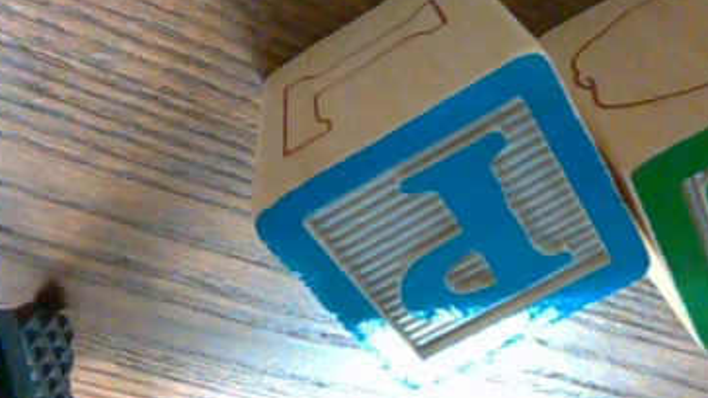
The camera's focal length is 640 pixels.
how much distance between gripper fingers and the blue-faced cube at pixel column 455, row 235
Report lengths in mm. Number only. 43
